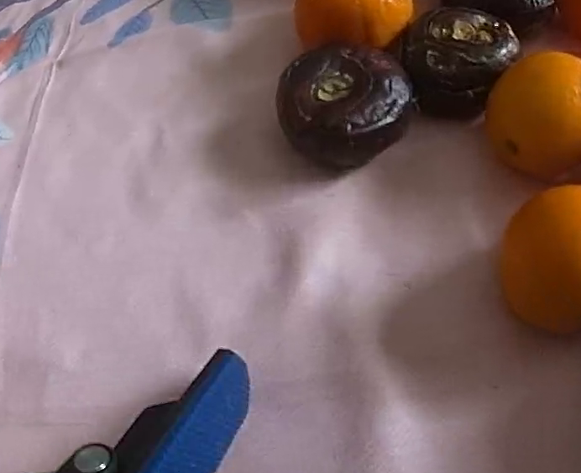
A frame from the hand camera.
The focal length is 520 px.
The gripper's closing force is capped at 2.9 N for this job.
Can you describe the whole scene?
A group of bright orange fruits and dark, wrinkled round fruits is gathered toward the upper right on a pale pink cloth. Blue leaf designs decorate the cloth at the upper left. A blue and black gripper finger reaches in from the bottom, and much of the cloth in the middle is bare.
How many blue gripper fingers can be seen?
Just one
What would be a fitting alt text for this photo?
Oranges and dark, wrinkled round fruits sit on a pale pink cloth, with a blue gripper finger in the foreground.
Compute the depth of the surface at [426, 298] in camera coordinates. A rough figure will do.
Approximately 128 mm
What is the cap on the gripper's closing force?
The closing force is capped at 2.9 N.
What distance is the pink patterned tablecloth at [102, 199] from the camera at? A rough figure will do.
Approximately 163 mm
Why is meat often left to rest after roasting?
Resting helps the meat hold on to its juices when it is cut.
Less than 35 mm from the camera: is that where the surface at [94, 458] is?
No
